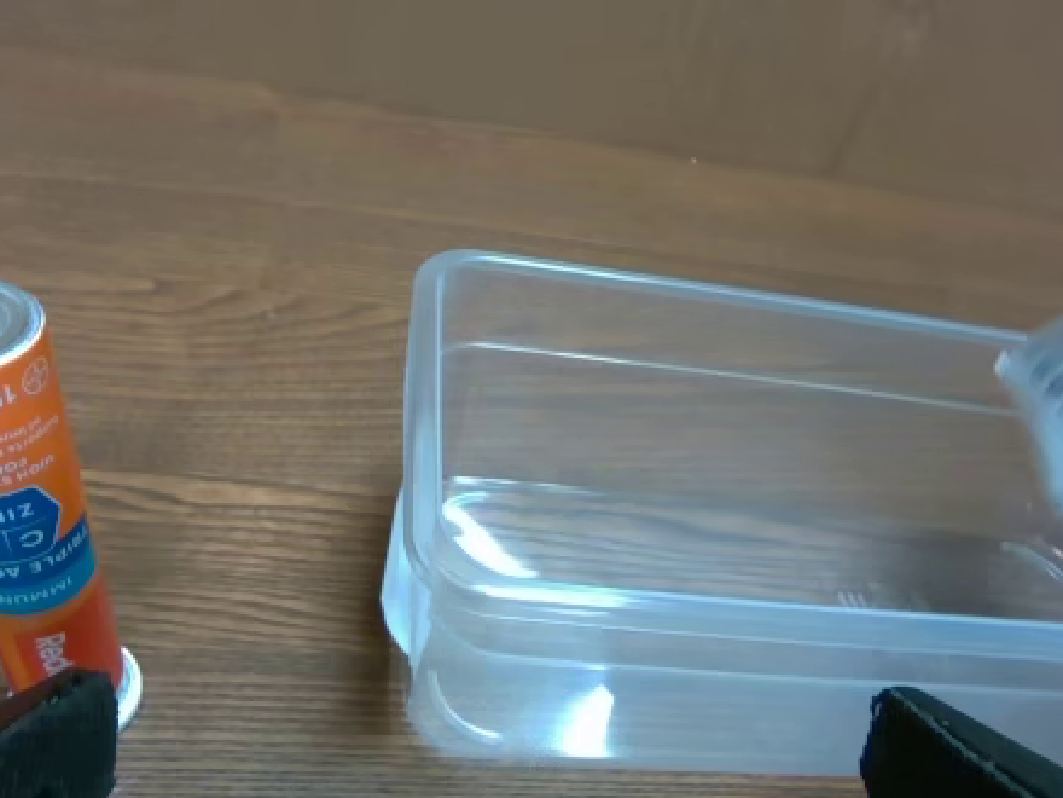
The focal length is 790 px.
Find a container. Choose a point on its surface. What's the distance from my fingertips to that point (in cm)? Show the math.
Where the fingertips would meet: pixel (482, 716), depth ~ 9.5 cm
Container: pixel (730, 533), depth ~ 32.4 cm
Ahead = object depth - fingertip depth = 32.4 - 9.5 = 22.9 cm
Right of the fingertips ~ 10.0 cm
Down from the fingertips ~ 0.6 cm
Straight-line distance = sqrt(ahead**2 + right**2 + down**2) = sqrt(22.9**2 + 10.0**2 + 0.6**2) = 25.0 cm
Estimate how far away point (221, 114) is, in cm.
49.9
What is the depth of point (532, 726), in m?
0.23
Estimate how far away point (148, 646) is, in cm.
24.0
